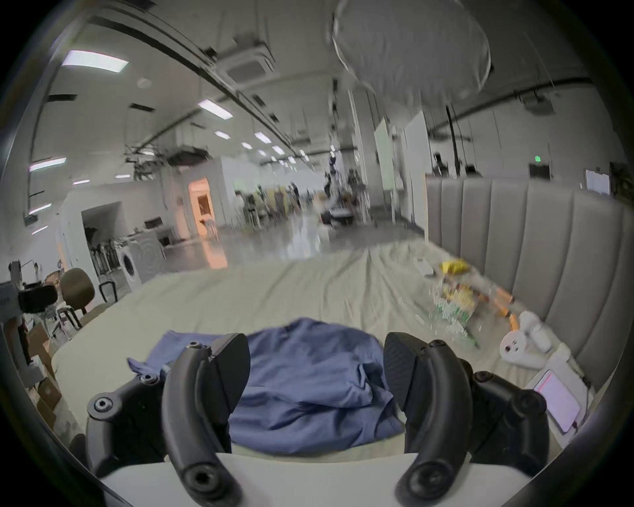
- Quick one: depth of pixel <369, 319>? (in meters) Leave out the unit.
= 0.49
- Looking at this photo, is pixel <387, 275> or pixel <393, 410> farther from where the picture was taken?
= pixel <387, 275>
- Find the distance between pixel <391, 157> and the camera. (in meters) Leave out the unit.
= 3.28
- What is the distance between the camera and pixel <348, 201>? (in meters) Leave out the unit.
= 4.66
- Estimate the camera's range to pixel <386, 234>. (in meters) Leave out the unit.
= 3.03
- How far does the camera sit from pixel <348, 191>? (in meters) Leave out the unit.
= 4.00
